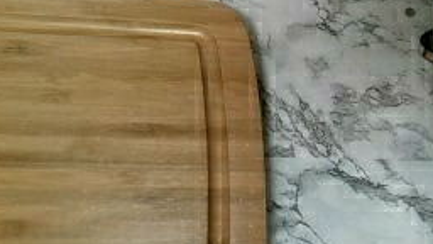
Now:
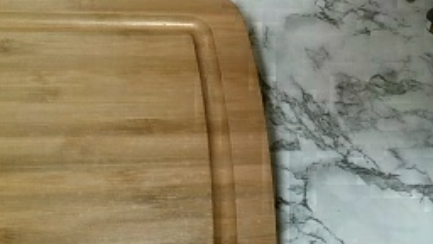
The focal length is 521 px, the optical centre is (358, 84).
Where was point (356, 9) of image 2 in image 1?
[356, 21]
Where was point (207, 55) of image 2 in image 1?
[210, 63]
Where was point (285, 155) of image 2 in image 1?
[279, 160]
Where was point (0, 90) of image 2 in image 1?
[15, 89]
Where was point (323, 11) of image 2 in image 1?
[325, 21]
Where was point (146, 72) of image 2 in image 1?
[152, 77]
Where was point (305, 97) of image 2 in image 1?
[302, 105]
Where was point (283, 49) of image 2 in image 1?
[283, 58]
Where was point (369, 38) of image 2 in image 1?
[367, 50]
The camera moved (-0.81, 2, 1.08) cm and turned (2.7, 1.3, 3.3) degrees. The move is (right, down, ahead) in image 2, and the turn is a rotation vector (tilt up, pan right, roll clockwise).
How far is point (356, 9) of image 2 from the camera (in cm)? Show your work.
Same point in image 1: (356, 21)
Lens distortion: small
With the camera's turn undone = (356, 21) rotated by (-2.7, -1.3, -3.3) degrees = (341, 46)
Parallax in y = 46 - 9 = 37 px
Pixels from centre = 46 - 84 = -38 px
Depth = (focal length * move down - pixels from centre * move ahead) / parallax = (521 * 2 - (-38) * 1.08) / 37 = (1042 - (-41.04)) / 37 = 1083.04 / 37 = 29.3 cm
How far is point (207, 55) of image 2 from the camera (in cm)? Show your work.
Same point in image 1: (210, 63)
Lens distortion: small
With the camera's turn undone = (210, 63) rotated by (-2.7, -1.3, -3.3) degrees = (197, 96)
Parallax in y = 96 - 55 = 41 px
Pixels from centre = 96 - 84 = 12 px
Depth = (focal length * move down - pixels from centre * move ahead) / parallax = (521 * 2 - 12 * 1.08) / 41 = (1042 - 12.96) / 41 = 1029.04 / 41 = 25.1 cm
